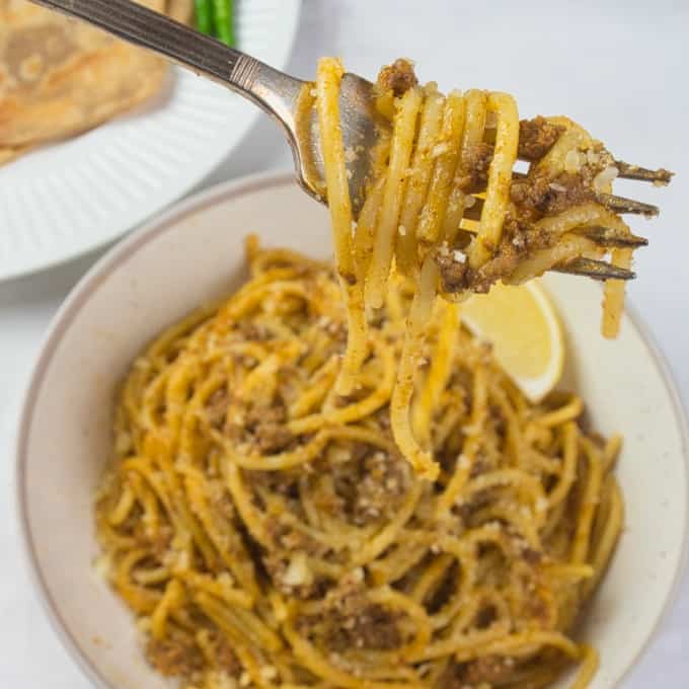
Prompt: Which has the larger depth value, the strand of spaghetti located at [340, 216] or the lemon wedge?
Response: the lemon wedge

